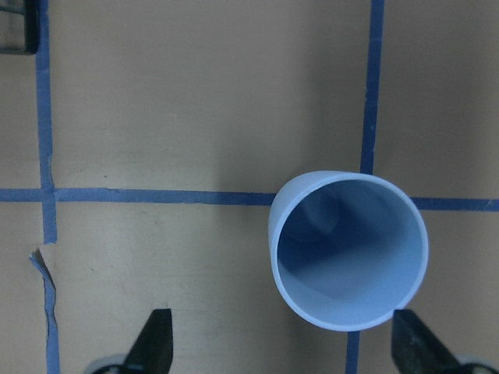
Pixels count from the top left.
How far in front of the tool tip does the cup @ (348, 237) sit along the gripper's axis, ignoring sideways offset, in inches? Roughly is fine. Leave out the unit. 4
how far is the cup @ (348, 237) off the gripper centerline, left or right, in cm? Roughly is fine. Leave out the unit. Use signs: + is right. 6
